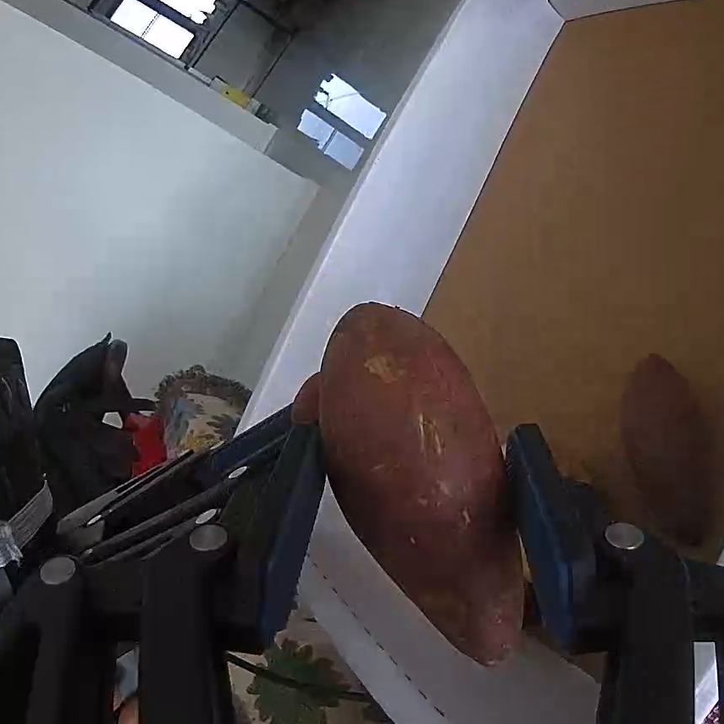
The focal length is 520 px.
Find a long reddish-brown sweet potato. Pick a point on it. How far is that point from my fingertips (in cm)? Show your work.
Where the fingertips would meet: pixel (417, 447), depth: about 12.9 cm
Long reddish-brown sweet potato: pixel (418, 476), depth: about 10.0 cm
Forward = object depth - fingertip depth = 10.0 - 12.9 = -2.9 cm
Right of the fingertips: about 0.0 cm
Down from the fingertips: about -0.2 cm
Distance = sqrt(forward^2 + right^2 + down^2) = sqrt((-2.9)^2 + 0.0^2 + (-0.2)^2) = 2.9 cm
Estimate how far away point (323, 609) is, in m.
0.199
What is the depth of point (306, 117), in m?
2.993
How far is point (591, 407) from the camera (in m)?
0.260
